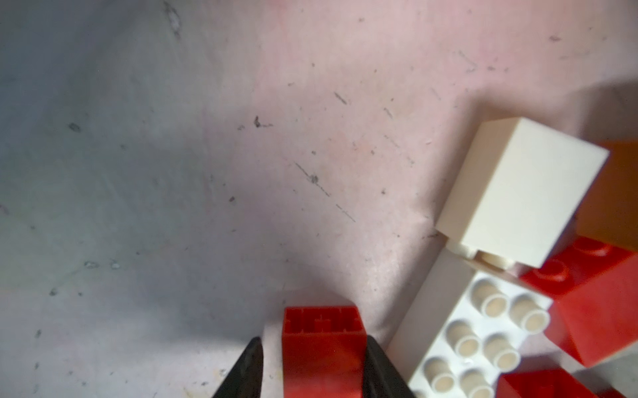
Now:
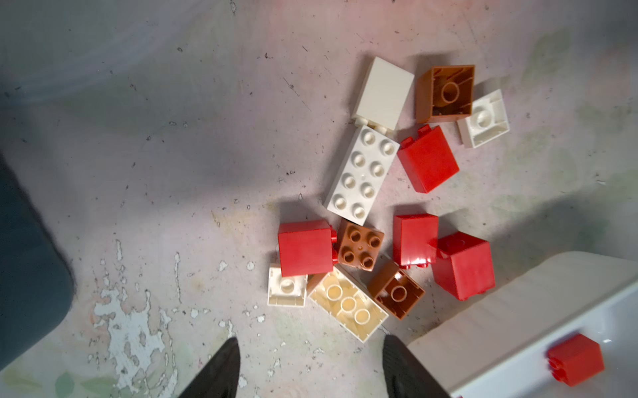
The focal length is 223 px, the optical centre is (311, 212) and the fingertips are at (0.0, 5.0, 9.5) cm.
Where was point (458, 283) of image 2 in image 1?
out of view
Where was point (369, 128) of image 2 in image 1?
[488, 273]
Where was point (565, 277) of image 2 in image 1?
out of view
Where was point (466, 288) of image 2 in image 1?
out of view
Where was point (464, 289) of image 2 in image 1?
out of view
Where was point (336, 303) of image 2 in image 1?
out of view
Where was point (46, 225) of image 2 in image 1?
out of view
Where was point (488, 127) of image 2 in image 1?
out of view
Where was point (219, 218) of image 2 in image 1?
[198, 396]
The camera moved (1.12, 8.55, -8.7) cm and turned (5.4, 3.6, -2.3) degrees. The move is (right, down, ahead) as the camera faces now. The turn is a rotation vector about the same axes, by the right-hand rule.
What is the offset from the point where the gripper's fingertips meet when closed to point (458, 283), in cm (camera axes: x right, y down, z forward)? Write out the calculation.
Match in image 1: out of view, so can't triangulate
Estimated depth ≈ 17.8 cm
Right of the camera ≈ 11.7 cm
Down from the camera ≈ 5.3 cm
From the fingertips = (right, down, depth) - fingertips = (11.7, 5.3, 17.8) - (0.0, 5.0, 9.5) = (11.7, 0.3, 8.3) cm
Between the fingers? no
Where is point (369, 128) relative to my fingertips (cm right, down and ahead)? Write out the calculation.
Match in image 1: (488, 273)
Lens distortion: small
With the camera's turn undone = (488, 273) rotated by (-5.4, -3.6, 2.3) degrees = (468, 300)
Disparity in y = 300 - 128 = 172 px
Pixels from centre = 300 - 212 = 88 px
Depth = (focal length * move down - pixels from centre * move ahead) / disparity = (223 * 8.55 - 88 * (-8.7)) / 172 = (1906.65 - (-765.6)) / 172 = 2672.25 / 172 = 15.5 cm
Right of the camera ≈ 4.1 cm
Down from the camera ≈ -5.5 cm
From the fingertips = (right, down, depth) - fingertips = (4.1, -5.5, 15.5) - (0.0, 5.0, 9.5) = (4.1, -10.5, 6.0) cm
Between the fingers? no
